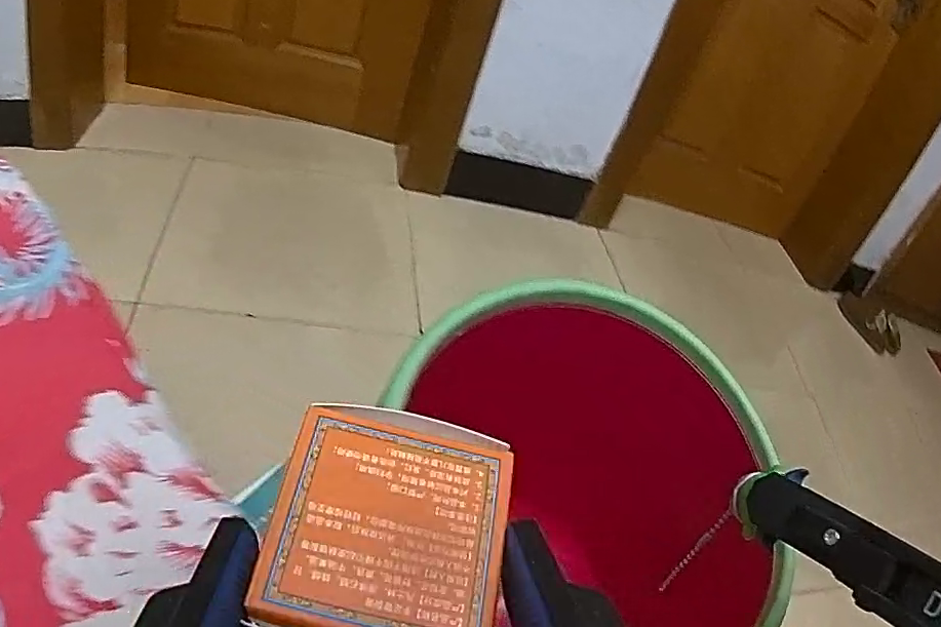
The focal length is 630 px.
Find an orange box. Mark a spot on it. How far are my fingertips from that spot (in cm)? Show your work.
Where the fingertips would meet: pixel (385, 539), depth: about 13.1 cm
Orange box: pixel (371, 593), depth: about 10.4 cm
Ahead = object depth - fingertip depth = 10.4 - 13.1 = -2.7 cm
Right of the fingertips: about -0.2 cm
Down from the fingertips: about 0.3 cm
Total distance = sqrt(ahead^2 + right^2 + down^2) = sqrt((-2.7)^2 + (-0.2)^2 + 0.3^2) = 2.7 cm
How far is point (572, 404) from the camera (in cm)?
42.2
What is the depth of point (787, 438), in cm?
116.0
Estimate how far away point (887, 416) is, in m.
1.318
